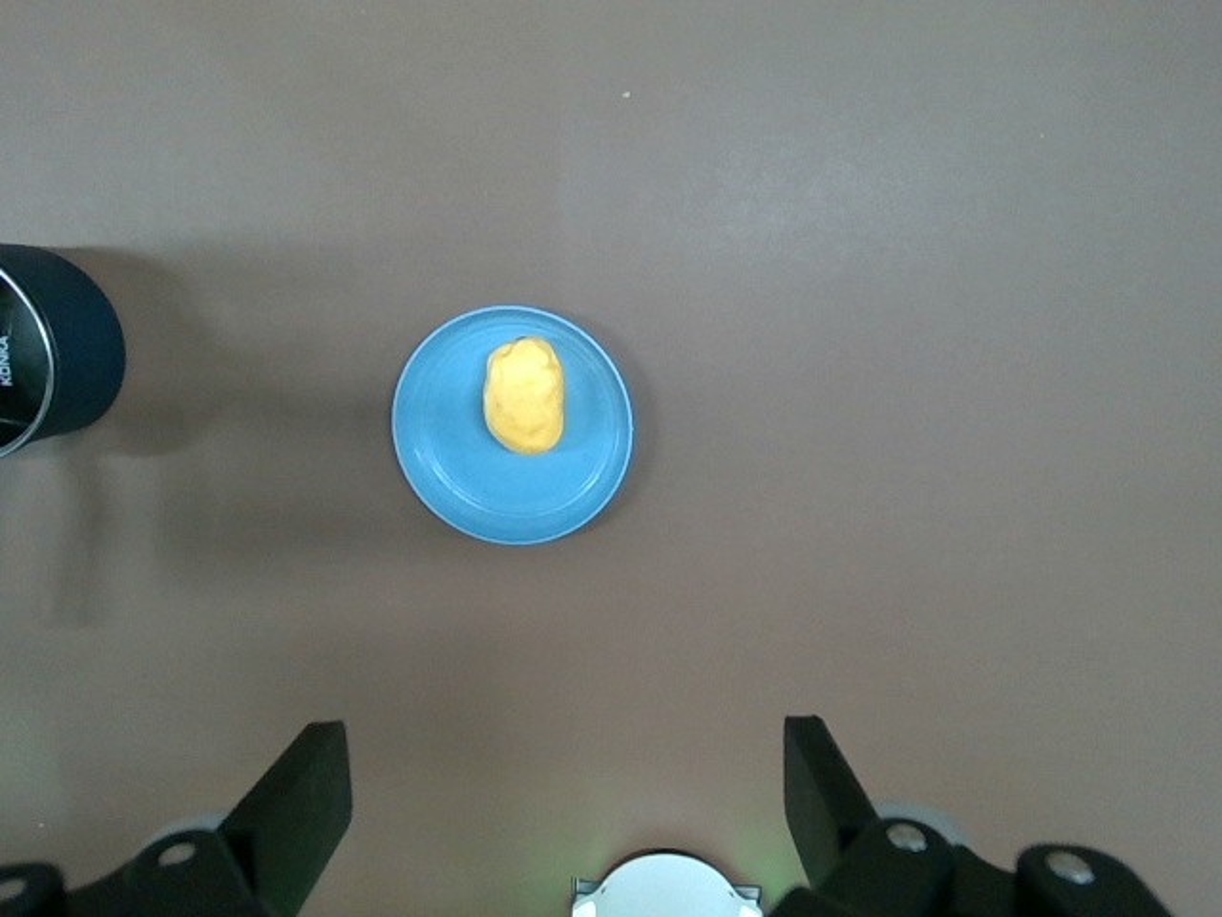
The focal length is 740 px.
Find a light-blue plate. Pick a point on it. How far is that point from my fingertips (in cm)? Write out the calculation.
Where the fingertips would meet: at (566, 730), depth ≈ 16.4 cm
Light-blue plate: at (499, 495), depth ≈ 63.1 cm
Ahead = object depth − fingertip depth = 63.1 − 16.4 = 46.7 cm
Right of the fingertips ≈ -8.8 cm
Down from the fingertips ≈ -3.1 cm
Total distance = √(ahead² + right² + down²) = √(46.7² + (-8.8)² + (-3.1)²) = 47.6 cm
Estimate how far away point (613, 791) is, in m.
0.702
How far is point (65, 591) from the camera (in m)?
0.688
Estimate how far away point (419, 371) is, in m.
0.600
